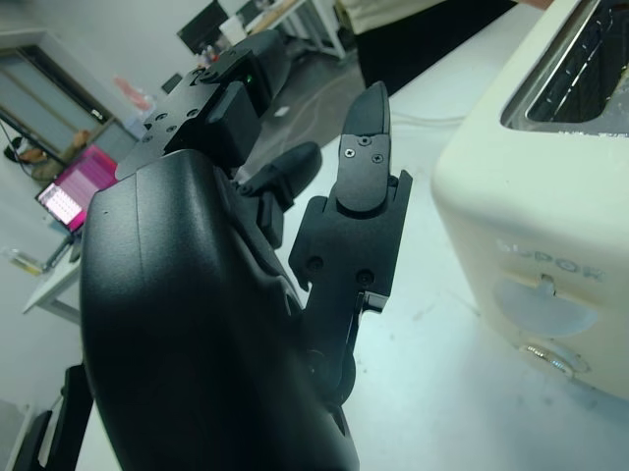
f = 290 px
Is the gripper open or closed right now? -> Open, fingers apart
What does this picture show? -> It shows a black robotic hand above a white table beside a cream-coloured toaster, with an office-like room behind.
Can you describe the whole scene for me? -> A black robotic hand with jointed fingers reaches over a white table, next to a cream-coloured toaster on the right. The view is tilted, and behind the table there is a room with desks, monitors and a bright pink screen or panel on the left. Parts of people can be seen in the background.
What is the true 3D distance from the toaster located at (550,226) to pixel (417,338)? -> 165 millimeters.
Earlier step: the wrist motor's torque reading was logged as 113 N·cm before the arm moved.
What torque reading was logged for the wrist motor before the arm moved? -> The logged wrist motor torque was 113 N·cm.
